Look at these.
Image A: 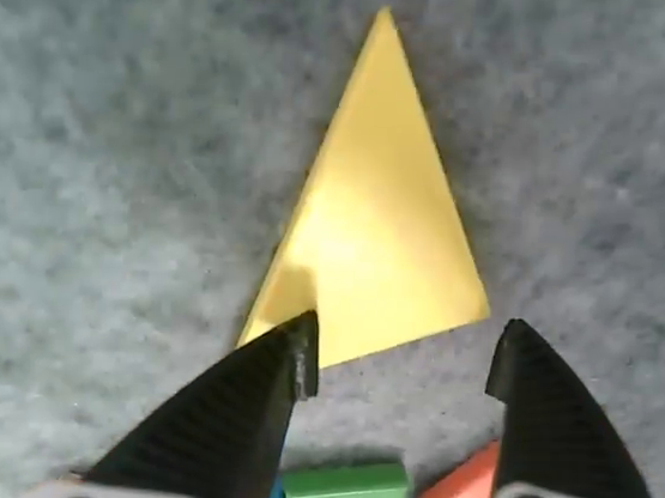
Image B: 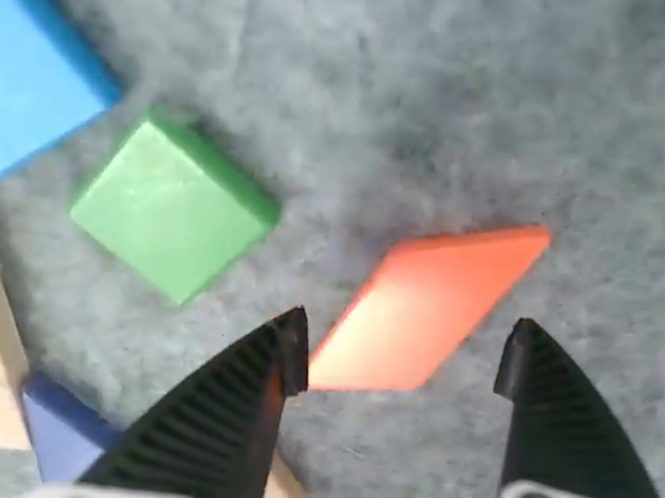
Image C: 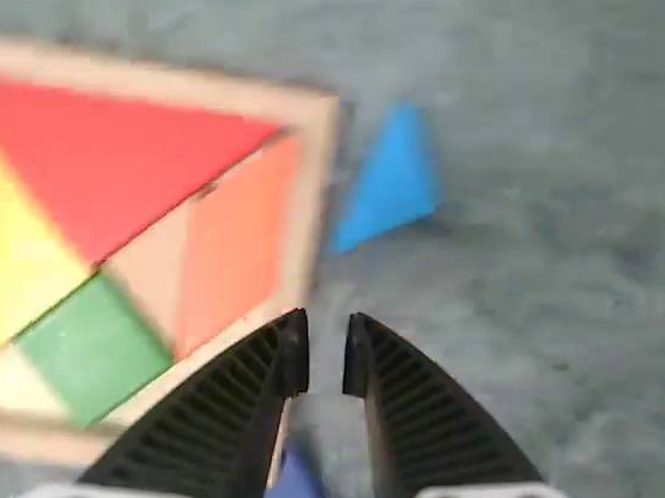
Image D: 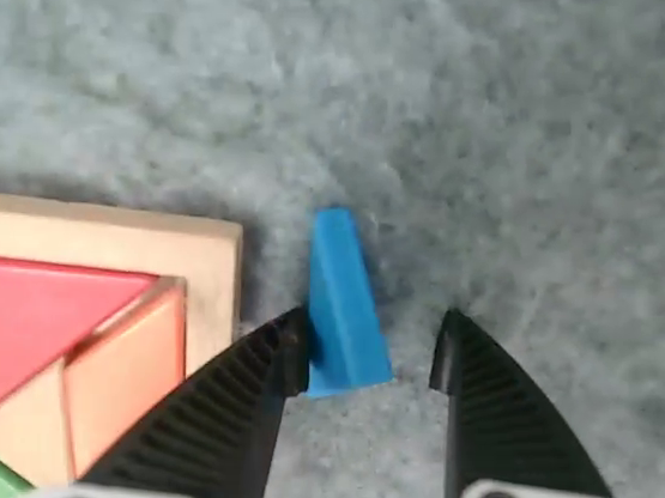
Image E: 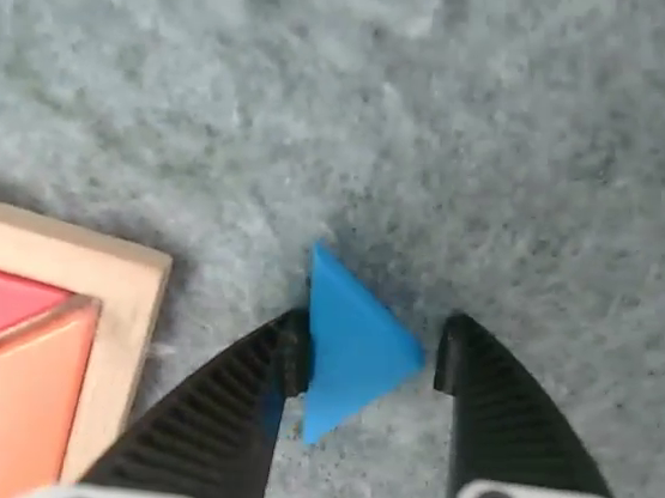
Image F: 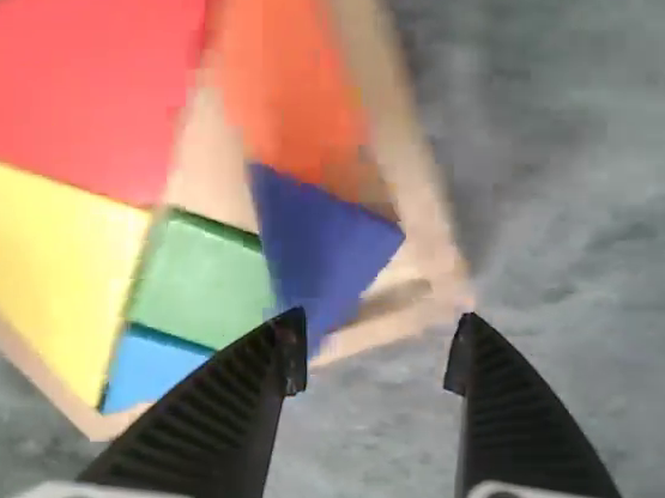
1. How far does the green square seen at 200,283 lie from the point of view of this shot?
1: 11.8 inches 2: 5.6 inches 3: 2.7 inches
2
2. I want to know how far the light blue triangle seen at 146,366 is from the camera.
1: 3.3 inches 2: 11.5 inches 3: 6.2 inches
3
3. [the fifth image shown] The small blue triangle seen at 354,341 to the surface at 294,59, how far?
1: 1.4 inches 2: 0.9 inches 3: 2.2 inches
3
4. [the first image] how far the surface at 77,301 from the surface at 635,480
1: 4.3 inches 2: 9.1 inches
1
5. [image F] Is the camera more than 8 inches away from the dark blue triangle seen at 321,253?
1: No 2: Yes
1
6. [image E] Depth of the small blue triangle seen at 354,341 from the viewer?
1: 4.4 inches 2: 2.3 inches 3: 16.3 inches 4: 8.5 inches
1
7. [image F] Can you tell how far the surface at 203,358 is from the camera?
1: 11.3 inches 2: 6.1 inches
2
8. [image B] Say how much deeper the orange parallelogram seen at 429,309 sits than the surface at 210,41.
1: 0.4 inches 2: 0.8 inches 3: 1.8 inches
2
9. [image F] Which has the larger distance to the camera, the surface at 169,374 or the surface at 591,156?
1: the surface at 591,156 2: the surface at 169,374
2
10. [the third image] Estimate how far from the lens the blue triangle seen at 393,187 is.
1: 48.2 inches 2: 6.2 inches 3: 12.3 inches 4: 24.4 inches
2
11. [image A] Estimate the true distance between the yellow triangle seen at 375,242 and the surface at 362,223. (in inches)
0.2 inches.
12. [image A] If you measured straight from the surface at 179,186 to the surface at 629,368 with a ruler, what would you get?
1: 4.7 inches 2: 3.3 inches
1
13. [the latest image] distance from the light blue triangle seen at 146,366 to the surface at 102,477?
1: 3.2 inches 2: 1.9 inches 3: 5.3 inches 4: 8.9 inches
1
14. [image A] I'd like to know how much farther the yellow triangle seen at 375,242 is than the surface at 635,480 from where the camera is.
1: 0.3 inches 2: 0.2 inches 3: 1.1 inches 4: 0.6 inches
3
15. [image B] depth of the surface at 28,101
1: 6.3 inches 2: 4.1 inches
2
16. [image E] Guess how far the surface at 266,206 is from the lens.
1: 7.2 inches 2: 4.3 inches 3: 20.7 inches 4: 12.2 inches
2
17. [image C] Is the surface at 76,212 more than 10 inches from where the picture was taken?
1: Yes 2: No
2
